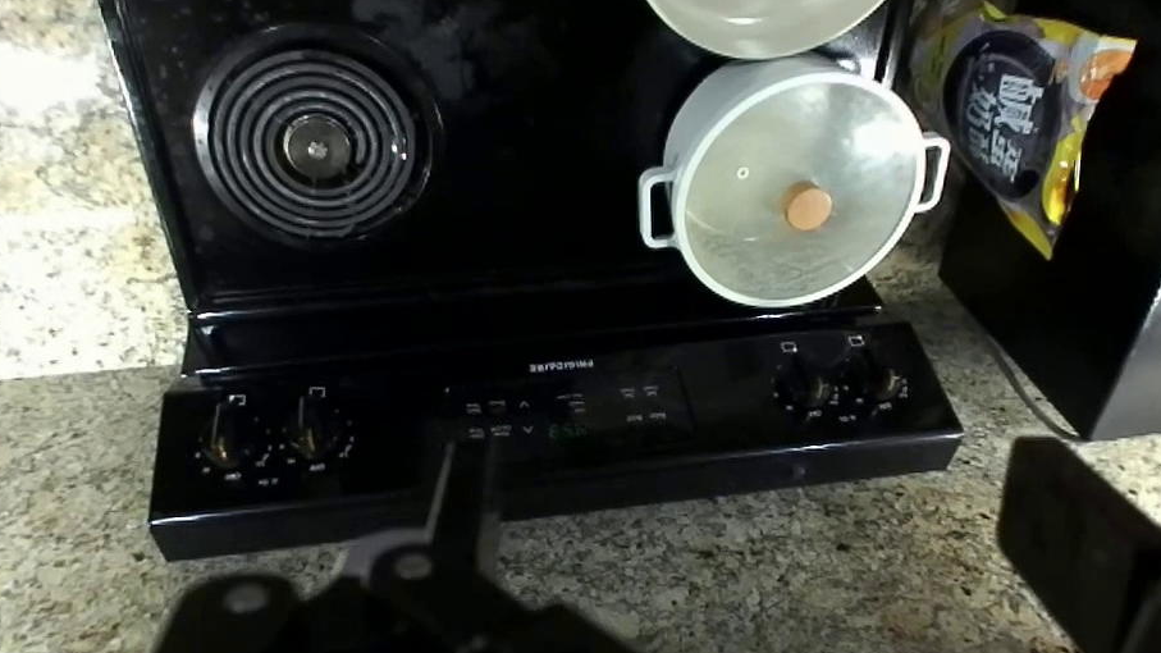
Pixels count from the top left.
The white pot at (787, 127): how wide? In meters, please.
about 0.242m
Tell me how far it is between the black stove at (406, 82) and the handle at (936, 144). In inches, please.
about 19.7in
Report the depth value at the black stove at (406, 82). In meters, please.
about 0.853m
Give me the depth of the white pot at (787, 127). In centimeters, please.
about 86.0cm
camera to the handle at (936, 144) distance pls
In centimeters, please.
about 89.3cm
